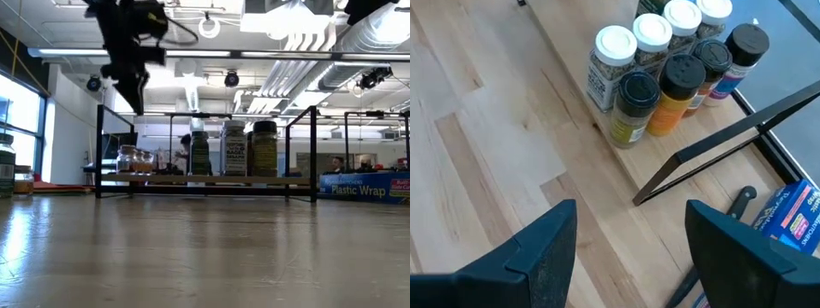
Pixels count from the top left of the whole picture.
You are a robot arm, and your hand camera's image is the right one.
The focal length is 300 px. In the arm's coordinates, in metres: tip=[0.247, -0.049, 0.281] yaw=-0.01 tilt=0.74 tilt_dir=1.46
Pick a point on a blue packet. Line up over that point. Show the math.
Blue packet: pixel (794, 215)
Where the gripper would land: (593, 259)
Error right in the picture ≈ 0.250 m
Error up in the picture ≈ 0.049 m
Picture right, in the arm's axes = (cos(yaw), sin(yaw)) = (cos(-0.01), sin(-0.01)) = (1.000, -0.010)
Picture up, in the arm's axes = (-sin(yaw), cos(yaw)) = (0.010, 1.000)
Move = error right * picture right + error up * picture up = 0.250 * (1.000, -0.010) + 0.049 * (0.010, 1.000) = (0.250, 0.046) m
Goal = tip + move = (0.247, -0.049) + (0.250, 0.046) = (0.497, -0.003) m
Distance to move = sqrt(0.250^2 + 0.046^2) = 0.254 m
Lined up already (within 0.02 m)? 0.254 >= 0.02, so no
